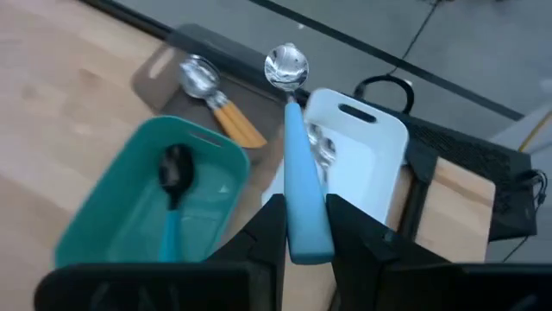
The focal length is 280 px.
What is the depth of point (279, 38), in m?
1.67
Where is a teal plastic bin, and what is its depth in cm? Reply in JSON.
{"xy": [114, 232], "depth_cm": 34.6}
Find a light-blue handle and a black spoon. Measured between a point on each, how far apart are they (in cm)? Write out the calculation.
Light-blue handle: at (309, 233), depth ≈ 8.7 cm
Black spoon: at (177, 162), depth ≈ 37.1 cm
Difference across the image ≈ 14.3 cm
Depth difference = 37.1 - 8.7 = 28.4 cm
Total distance = sqrt(difference across the image^2 + depth difference^2) = sqrt(14.3^2 + 28.4^2) = 31.8 cm
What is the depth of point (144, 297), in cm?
3.6
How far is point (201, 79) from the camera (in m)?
0.43
